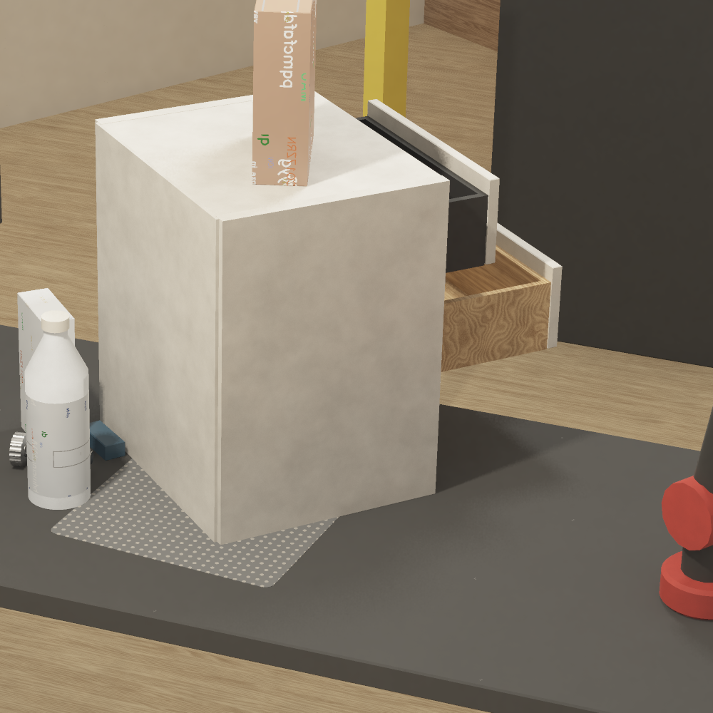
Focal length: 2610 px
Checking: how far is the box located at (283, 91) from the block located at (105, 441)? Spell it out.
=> fifty-one centimetres
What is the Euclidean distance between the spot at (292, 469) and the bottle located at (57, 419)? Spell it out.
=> twenty-six centimetres
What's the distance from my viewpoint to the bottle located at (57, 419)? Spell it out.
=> two hundred eighty centimetres
